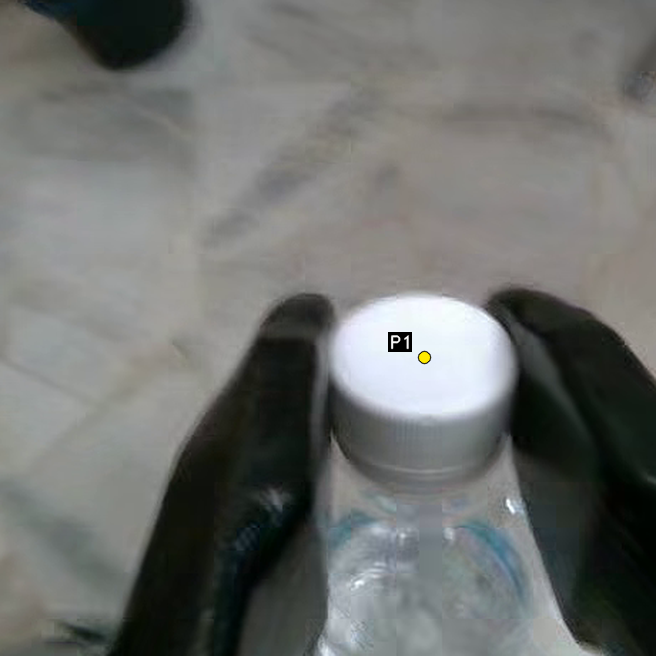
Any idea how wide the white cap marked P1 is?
2.4 cm
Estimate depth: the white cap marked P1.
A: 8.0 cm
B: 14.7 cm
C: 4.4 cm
A
